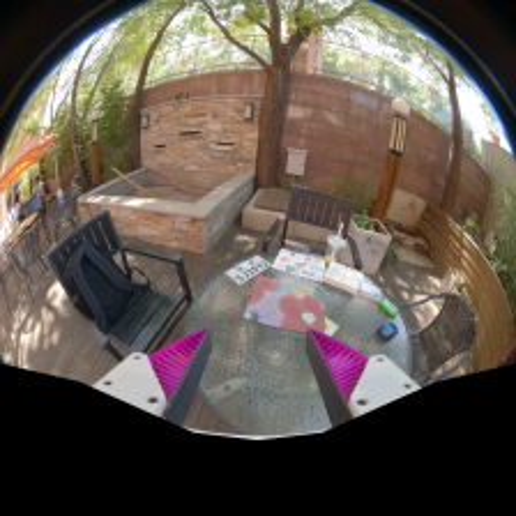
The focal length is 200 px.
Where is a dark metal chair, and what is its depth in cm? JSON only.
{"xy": [146, 325], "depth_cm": 84.6}
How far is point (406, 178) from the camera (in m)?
2.713
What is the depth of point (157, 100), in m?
2.570
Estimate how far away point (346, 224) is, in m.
1.361
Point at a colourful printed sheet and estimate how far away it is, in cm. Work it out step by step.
Position in the image: (291, 305)
Edge pixels: (251, 297), (324, 318)
Apparent size = sqrt((324 - 251)**2 + (318 - 297)**2) = 76 px
Real size ~ 25.5 cm
Depth = focal length * real size / apparent size = 200 * 25.5 / 76 = 67.1 cm
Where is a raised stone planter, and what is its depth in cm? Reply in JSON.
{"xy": [167, 208], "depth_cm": 185.8}
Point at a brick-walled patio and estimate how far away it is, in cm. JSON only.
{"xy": [346, 127], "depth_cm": 260.5}
